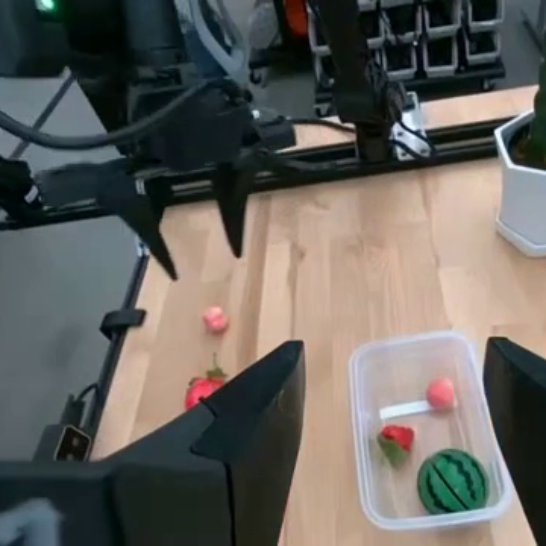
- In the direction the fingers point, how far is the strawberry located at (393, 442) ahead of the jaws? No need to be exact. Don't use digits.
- twenty-nine centimetres
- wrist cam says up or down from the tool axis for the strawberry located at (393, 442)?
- down
